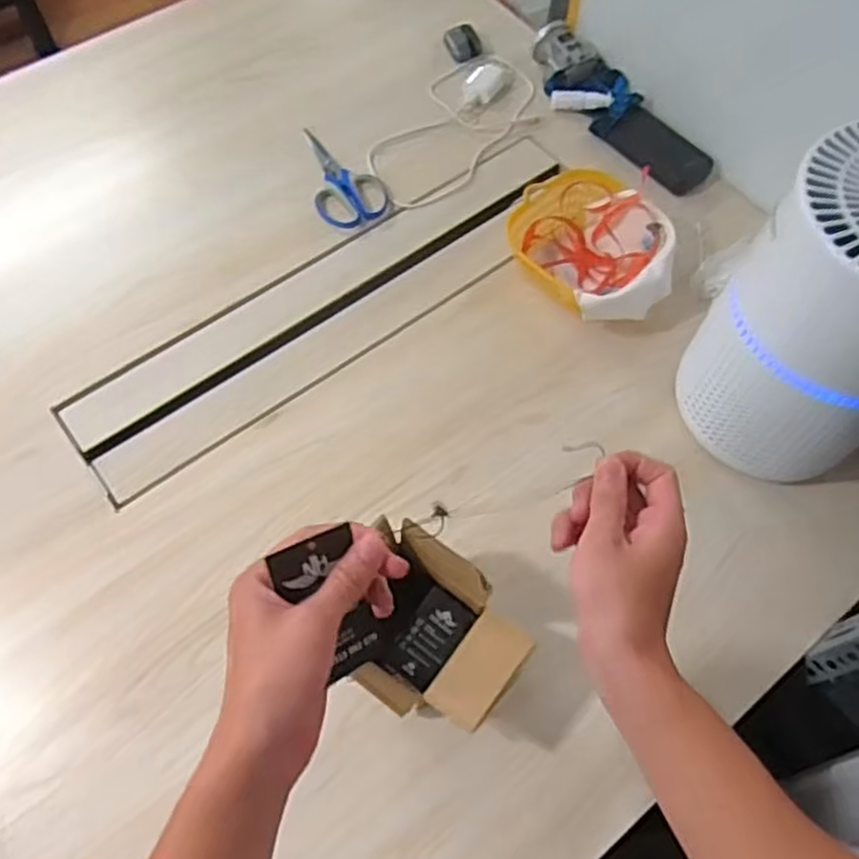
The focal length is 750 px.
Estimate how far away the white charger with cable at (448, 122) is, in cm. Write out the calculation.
Endpoints: (392, 211), (535, 85)
True size ≈ 25.9 cm
Apparent size = √((535 - 392)² + (211 - 85)²) = 191 px
Distance = focal length × true size / apparent size = 750 × 25.9 / 191 = 101.7 cm
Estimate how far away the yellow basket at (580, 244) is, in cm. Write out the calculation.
Endpoints: (507, 241), (677, 241)
True size ≈ 19.9 cm
Apparent size = 677 - 507 = 170 px
Distance = focal length × true size / apparent size = 750 × 19.9 / 170 = 87.8 cm
